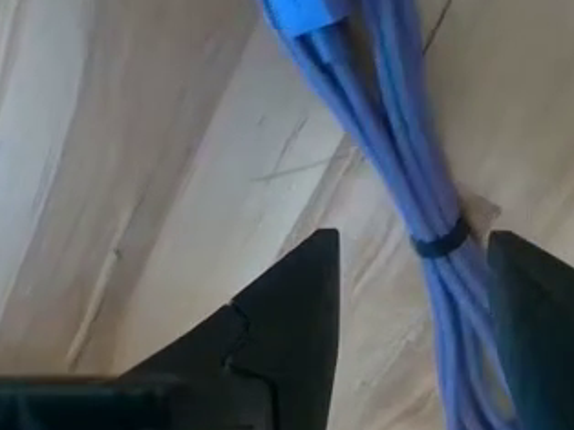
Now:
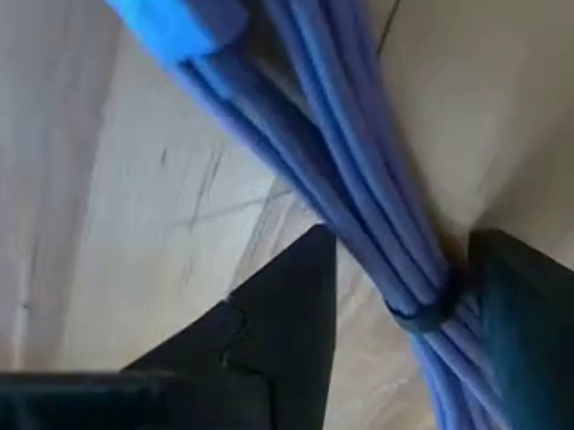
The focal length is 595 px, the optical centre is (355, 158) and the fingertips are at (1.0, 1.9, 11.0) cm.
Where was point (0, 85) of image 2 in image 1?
[160, 60]
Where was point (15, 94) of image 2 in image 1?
[167, 67]
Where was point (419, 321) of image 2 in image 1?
[433, 247]
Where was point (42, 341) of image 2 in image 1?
[121, 284]
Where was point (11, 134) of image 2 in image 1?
[154, 97]
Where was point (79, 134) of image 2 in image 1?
[207, 96]
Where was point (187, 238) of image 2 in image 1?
[264, 191]
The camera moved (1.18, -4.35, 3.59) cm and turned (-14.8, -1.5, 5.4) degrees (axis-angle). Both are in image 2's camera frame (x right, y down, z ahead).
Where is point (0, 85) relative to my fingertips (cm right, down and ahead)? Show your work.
Same point in image 1: (160, 60)
Lens distortion: small
With the camera's turn undone = (160, 60) rotated by (14.8, 1.5, -5.4) degrees = (147, -87)
Parallax in y = -87 - 85 = -172 px
Pixels from centre = -87 - 158 = -245 px
Depth = (focal length * move down - pixels from centre * move ahead) / parallax = (595 * (-4.35) - (-245) * 3.59) / (-172) = (-2588.25 - (-879.55)) / (-172) = -1708.7 / (-172) = 9.9 cm
Right of the camera = (x - centre x) * depth / focal length = (0 - 355) * 9.9 / 595 = -5.9 cm
Down from the camera = (y - centre y) * depth / focal length = (85 - 158) * 9.9 / 595 = -1.2 cm
Offset = (right, down, depth) - fingertips = (-5.9, -1.2, 9.9) - (1.0, 1.9, 11.0) = (-6.9, -3.1, -1.1) cm
Between the fingers? no
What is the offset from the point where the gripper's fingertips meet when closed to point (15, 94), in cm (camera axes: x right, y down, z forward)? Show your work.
Same point in image 1: (167, 67)
Lens distortion: small
With the camera's turn undone = (167, 67) rotated by (14.8, 1.5, -5.4) degrees = (155, -80)
Parallax in y = -80 - 94 = -174 px
Pixels from centre = -80 - 158 = -238 px
Depth = (focal length * move down - pixels from centre * move ahead) / parallax = (595 * (-4.35) - (-238) * 3.59) / (-174) = (-2588.25 - (-854.42)) / (-174) = -1733.83 / (-174) = 10.0 cm
Right of the camera = (x - centre x) * depth / focal length = (15 - 355) * 10.0 / 595 = -5.7 cm
Down from the camera = (y - centre y) * depth / focal length = (94 - 158) * 10.0 / 595 = -1.1 cm
Offset = (right, down, depth) - fingertips = (-5.7, -1.1, 10.0) - (1.0, 1.9, 11.0) = (-6.7, -3.0, -1.0) cm
Between the fingers? no
